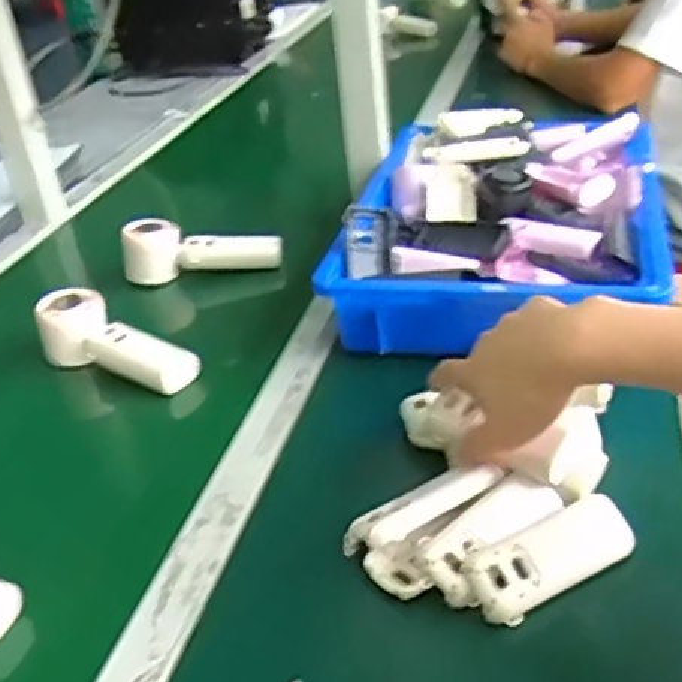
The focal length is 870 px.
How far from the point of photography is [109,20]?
6.088 feet

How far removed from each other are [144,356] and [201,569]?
0.251m

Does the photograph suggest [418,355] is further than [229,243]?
No

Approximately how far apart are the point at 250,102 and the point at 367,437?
4.390 ft

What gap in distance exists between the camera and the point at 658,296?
0.652m

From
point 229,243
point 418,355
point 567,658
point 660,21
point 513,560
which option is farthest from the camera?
point 660,21

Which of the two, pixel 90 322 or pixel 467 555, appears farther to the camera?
pixel 90 322

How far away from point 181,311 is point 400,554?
0.549 metres

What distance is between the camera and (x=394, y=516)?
541mm

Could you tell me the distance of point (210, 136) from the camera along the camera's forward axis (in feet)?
6.182

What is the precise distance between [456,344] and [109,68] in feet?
4.930

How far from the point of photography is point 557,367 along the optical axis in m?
0.480

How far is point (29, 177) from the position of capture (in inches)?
42.81

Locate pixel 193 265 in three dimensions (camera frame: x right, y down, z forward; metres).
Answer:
(-0.159, -0.081, 0.944)

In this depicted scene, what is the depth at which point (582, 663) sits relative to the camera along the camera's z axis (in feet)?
1.844

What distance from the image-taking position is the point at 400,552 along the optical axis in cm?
54.7

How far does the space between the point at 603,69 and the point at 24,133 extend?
2.685 ft

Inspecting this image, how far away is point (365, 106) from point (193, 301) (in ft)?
0.931

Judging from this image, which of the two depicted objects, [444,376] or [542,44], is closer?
[444,376]

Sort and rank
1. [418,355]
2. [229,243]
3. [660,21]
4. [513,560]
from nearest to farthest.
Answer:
[513,560] < [418,355] < [229,243] < [660,21]

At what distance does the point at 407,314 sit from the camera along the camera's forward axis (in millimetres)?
724

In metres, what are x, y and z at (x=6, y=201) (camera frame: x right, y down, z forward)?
(-0.427, -0.179, 1.129)

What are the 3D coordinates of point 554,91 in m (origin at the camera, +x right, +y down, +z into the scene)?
(0.352, -0.411, 1.432)
